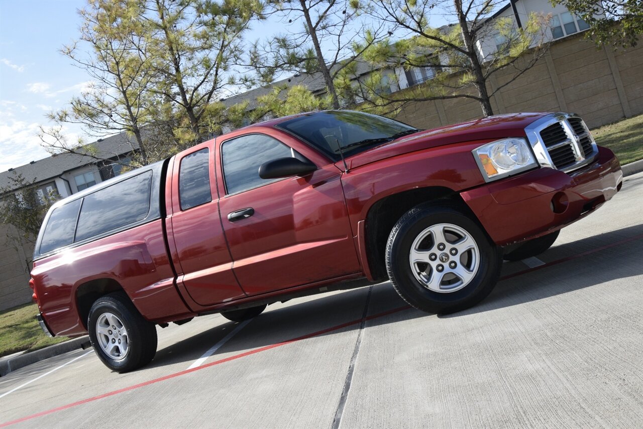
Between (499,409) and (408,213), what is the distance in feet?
6.36

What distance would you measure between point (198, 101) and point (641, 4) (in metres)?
12.6

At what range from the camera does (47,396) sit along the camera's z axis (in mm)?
6445

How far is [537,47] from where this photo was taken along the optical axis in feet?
58.7

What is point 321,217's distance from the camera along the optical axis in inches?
191

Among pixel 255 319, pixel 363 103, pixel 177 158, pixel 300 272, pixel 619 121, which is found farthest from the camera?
pixel 619 121

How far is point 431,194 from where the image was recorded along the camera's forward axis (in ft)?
15.4

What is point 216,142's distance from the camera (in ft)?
18.7

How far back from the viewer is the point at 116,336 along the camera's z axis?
6.35 meters

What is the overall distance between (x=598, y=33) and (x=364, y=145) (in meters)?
15.0

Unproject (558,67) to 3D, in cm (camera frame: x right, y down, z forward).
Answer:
(896, -558, 2342)

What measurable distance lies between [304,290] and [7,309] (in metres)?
23.8

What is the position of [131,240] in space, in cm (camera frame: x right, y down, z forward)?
(-184, 25, 599)

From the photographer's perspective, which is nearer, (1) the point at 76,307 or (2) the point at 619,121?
(1) the point at 76,307

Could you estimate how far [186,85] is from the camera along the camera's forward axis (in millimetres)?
19016

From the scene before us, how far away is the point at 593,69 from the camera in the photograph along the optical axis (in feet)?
76.1

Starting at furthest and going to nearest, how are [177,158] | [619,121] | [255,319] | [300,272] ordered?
[619,121] > [255,319] > [177,158] > [300,272]

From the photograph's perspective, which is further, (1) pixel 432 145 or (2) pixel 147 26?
(2) pixel 147 26

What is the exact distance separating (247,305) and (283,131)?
1.59 metres

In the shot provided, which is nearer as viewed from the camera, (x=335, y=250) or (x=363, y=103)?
(x=335, y=250)

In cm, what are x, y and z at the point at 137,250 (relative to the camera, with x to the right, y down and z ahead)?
(-176, 35, 593)

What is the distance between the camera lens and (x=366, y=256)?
4.75m

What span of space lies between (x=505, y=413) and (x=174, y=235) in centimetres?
374
